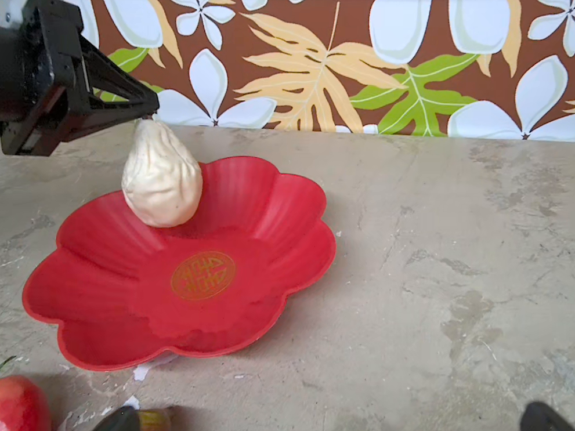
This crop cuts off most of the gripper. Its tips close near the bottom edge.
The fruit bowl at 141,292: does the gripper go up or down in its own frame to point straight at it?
Down.
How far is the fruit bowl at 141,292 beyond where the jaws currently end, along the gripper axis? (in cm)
Around 22.8 cm.
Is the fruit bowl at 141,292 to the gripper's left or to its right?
Left.
